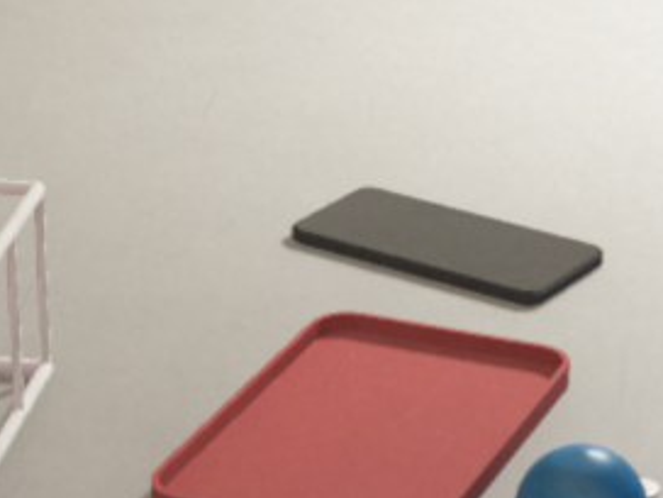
What's the camera depth reading for the spot at pixel (400, 335)? 1.41 metres
Would you say the spot at pixel (115, 120) sits under 2 metres away from the camera? Return a boolean. true
How far from the camera would you say the spot at pixel (242, 474) is? 1.28 metres
Guess how far the spot at pixel (325, 325) is from the lens. 1.41 metres
What is the distance between the spot at pixel (383, 467) and the spot at pixel (325, 325), measured point to point? 0.14 metres
Is it more than 1.9 metres from the camera to the spot at pixel (469, 277)? Return a boolean. false
please estimate depth for the spot at pixel (357, 406) 1.34 metres
Where along the depth axis is the spot at pixel (383, 467), counting from the camera? 1.28 metres
